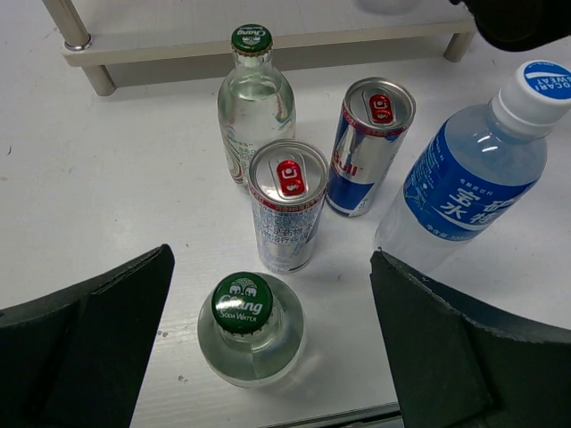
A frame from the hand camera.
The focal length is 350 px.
Operator: Sighting down the gripper, is the can seen at (377, 107) within 46 mm of that line? (yes/no)
Robot: no
Operator: gripper has to go right for the post seen at (72, 36)? (yes/no)
Robot: no
Operator: Sideways, where's the green cap seen at (243, 299) compared to the fingertips (millimeters)?
Robot: Laterally, the green cap seen at (243, 299) lies away from the gripper tips by 11 mm left.
Operator: Tool tip moves 400 mm along its heading. Still short of the post seen at (72, 36) afterwards? (yes/no)
Robot: no
